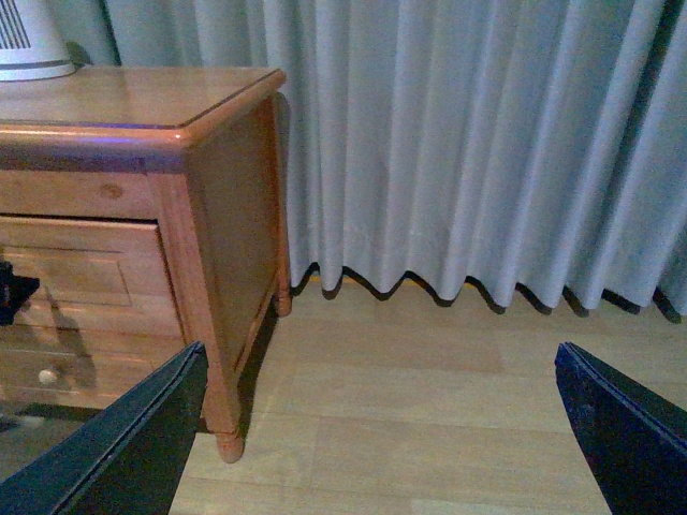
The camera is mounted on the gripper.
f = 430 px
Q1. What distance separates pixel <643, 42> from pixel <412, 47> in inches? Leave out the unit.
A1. 14.1

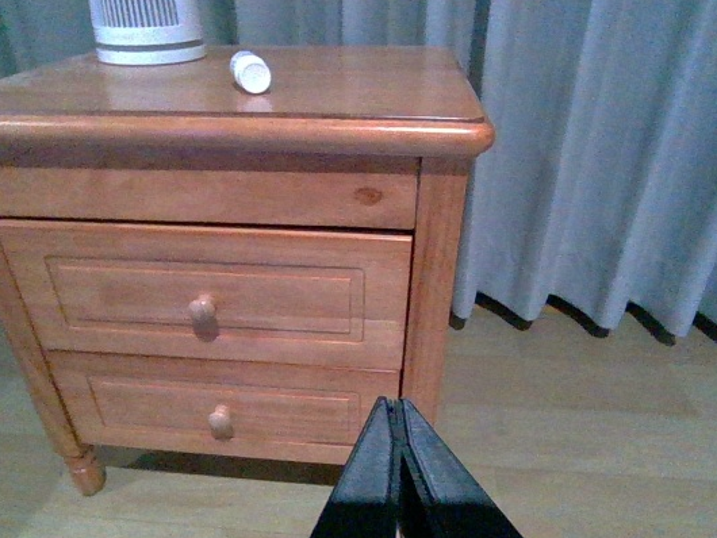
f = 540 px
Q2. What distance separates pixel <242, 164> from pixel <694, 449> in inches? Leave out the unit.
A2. 30.1

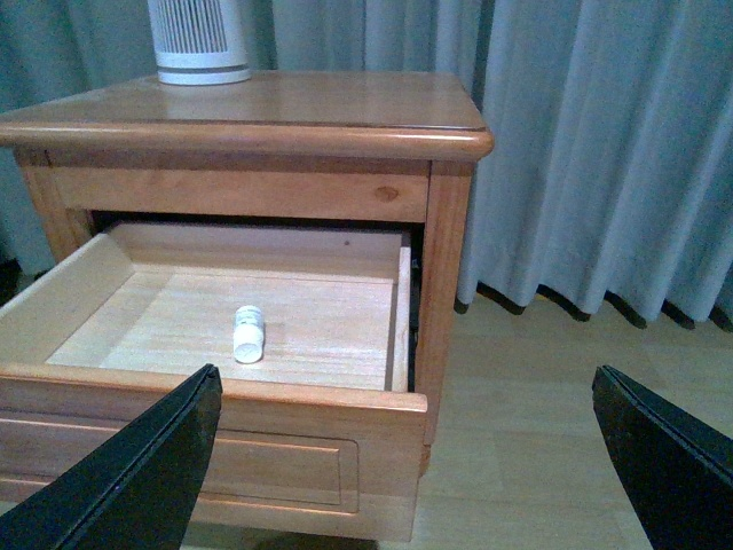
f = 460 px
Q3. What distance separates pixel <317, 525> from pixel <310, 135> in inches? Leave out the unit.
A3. 12.2

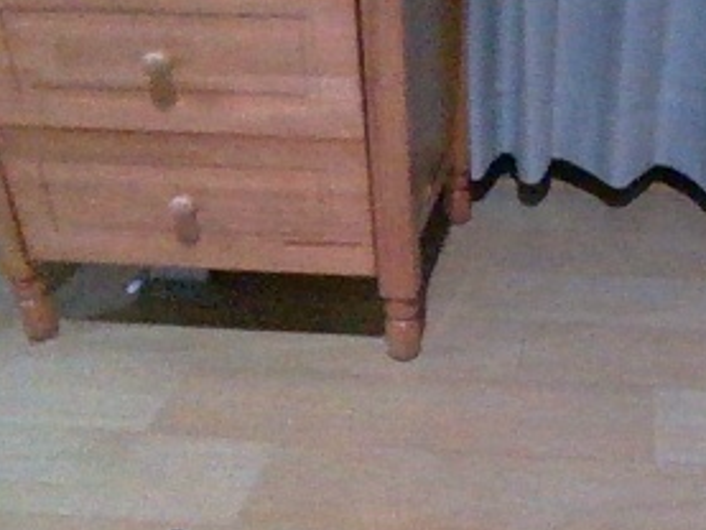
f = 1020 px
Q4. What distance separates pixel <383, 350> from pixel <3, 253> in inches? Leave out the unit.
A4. 15.9

